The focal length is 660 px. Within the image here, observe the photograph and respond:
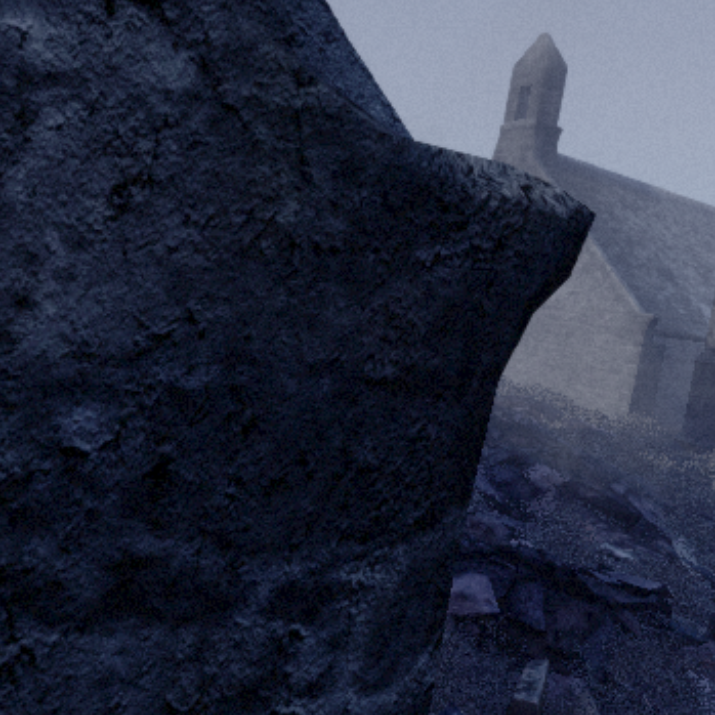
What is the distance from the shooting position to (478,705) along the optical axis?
457 centimetres

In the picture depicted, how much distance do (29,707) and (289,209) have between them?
856mm

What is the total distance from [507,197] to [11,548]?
3.45ft

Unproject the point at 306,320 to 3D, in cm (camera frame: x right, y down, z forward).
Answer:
(-9, -6, 109)

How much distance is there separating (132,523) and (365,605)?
50cm

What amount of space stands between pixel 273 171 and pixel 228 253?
14cm

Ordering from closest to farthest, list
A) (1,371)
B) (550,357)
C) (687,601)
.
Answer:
(1,371) → (687,601) → (550,357)

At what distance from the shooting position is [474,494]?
9790 mm

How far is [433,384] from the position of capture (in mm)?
1249

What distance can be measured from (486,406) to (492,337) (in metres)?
0.19

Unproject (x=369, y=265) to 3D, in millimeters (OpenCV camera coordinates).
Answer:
(17, -163, 1131)

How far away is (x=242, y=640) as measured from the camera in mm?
1154

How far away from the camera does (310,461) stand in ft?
3.76

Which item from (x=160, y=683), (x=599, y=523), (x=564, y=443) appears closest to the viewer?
(x=160, y=683)

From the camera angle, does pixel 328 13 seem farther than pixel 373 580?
No

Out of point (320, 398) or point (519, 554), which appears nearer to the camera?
point (320, 398)

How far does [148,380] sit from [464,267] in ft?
2.02

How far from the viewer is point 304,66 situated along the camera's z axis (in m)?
1.01

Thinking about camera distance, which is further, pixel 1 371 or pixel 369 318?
pixel 369 318

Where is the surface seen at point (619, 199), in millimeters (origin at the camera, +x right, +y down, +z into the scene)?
(10297, -6367, 26682)

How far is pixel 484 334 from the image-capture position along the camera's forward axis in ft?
4.23

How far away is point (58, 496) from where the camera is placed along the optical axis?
0.94m

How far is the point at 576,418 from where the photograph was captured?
17.1 meters
